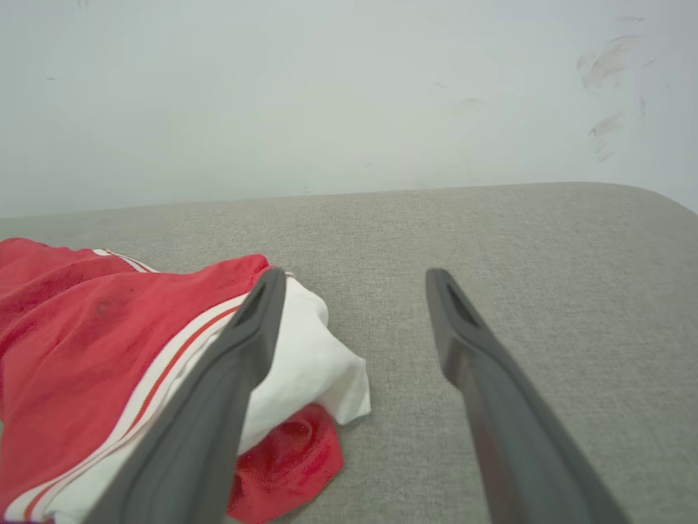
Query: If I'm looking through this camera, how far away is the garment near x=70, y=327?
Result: roughly 20.2 cm
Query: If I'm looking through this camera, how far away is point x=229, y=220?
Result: roughly 39.1 cm
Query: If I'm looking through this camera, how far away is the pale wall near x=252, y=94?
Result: roughly 53.5 cm
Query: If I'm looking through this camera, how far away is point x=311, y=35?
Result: roughly 49.0 cm
